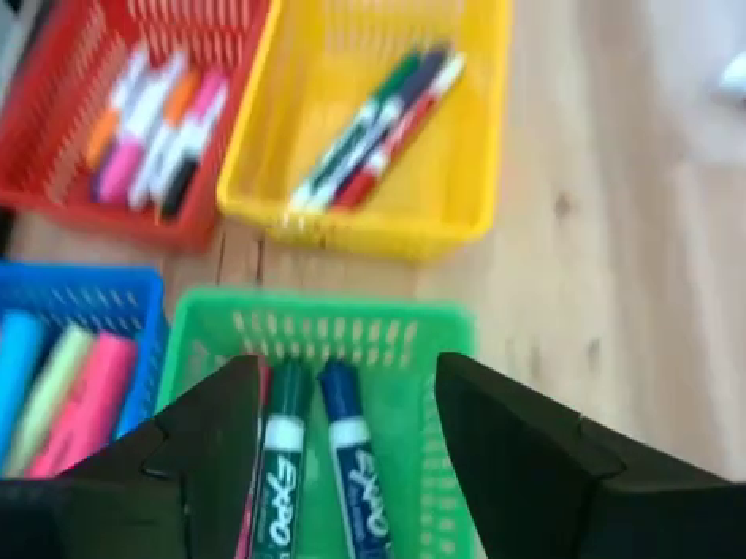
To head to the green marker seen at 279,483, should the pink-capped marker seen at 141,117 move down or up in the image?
Down

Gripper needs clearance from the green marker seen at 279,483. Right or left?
Right

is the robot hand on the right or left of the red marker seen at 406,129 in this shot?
Left

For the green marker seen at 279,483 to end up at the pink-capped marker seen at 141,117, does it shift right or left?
Left

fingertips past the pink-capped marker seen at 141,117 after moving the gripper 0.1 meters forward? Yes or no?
No

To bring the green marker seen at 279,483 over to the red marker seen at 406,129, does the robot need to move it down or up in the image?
Up

